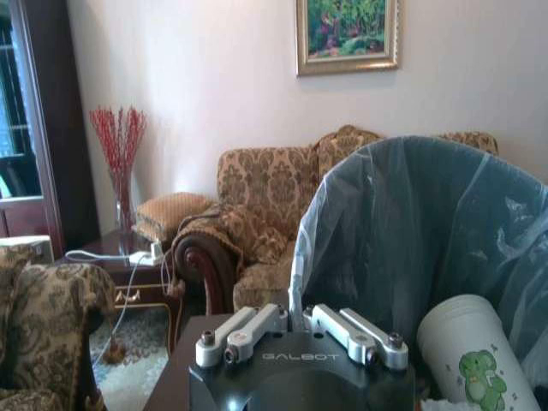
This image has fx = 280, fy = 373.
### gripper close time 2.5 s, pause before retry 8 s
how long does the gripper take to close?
the gripper takes 2.5 s to close.

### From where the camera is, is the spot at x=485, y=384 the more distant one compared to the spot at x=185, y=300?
No.

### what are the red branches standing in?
a clear glass vase

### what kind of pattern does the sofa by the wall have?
a dark floral damask pattern

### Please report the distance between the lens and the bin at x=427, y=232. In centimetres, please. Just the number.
24

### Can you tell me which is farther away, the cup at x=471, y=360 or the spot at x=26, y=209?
spot at x=26, y=209

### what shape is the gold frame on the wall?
the gold frame looks rectangular.

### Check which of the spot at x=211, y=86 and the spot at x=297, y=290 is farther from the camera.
spot at x=211, y=86

